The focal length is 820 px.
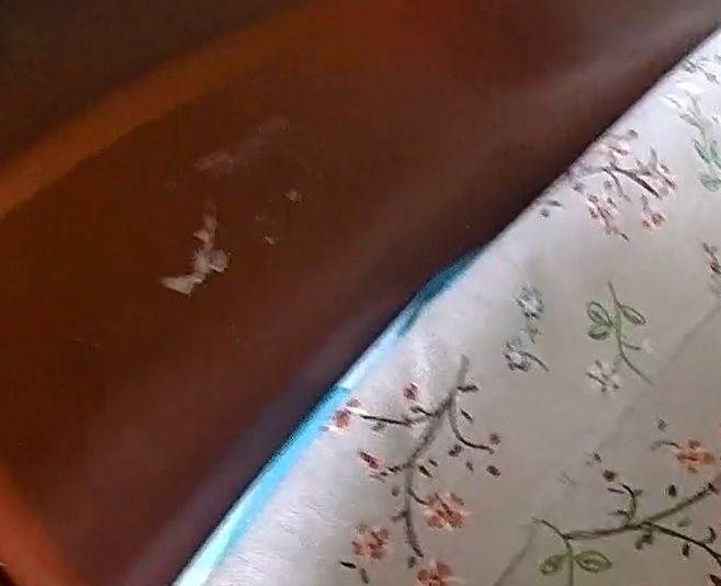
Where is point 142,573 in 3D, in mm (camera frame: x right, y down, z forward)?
(-50, 58, 168)

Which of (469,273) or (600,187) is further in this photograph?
(600,187)

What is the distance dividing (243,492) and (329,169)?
0.246 feet

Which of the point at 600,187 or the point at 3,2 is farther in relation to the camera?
the point at 600,187

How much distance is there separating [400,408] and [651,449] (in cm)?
6.9

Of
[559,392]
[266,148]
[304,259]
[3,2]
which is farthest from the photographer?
[559,392]

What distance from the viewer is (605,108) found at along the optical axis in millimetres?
267

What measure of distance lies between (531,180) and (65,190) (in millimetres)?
154

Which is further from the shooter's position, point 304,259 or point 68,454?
point 304,259

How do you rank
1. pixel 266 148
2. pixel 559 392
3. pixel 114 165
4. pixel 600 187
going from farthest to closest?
pixel 600 187
pixel 559 392
pixel 266 148
pixel 114 165

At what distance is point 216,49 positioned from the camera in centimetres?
14.1

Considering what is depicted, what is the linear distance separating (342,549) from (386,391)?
40mm

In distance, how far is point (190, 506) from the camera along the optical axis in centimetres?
17.4

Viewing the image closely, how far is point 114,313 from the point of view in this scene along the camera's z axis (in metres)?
0.144

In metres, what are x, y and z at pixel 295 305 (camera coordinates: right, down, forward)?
(-0.014, 0.002, 0.183)

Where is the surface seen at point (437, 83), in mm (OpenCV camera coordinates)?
(16, -51, 194)

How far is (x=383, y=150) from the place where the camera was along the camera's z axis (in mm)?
189

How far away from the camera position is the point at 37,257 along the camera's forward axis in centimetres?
12.8

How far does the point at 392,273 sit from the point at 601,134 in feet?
0.359

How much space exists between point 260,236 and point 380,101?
0.135 ft

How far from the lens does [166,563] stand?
0.569 ft

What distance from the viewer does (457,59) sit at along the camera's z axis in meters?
0.197

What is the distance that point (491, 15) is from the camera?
0.199m
